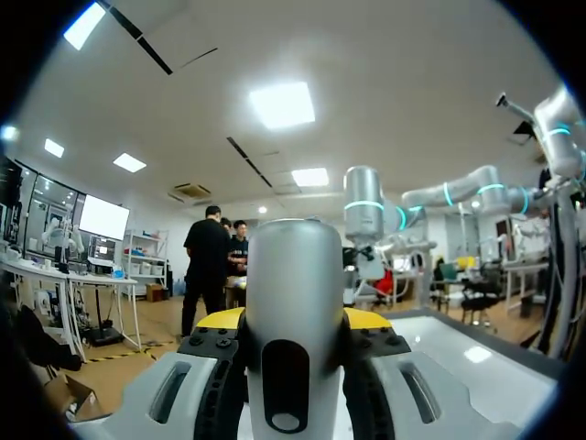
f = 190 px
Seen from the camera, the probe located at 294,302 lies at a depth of 0.07 m.
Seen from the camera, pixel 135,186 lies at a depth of 3.35 m.
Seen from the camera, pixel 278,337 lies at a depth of 0.07 m.
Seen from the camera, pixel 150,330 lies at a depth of 1.73 m.
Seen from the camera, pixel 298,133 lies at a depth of 2.34 m.
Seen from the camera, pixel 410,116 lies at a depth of 1.81 m.
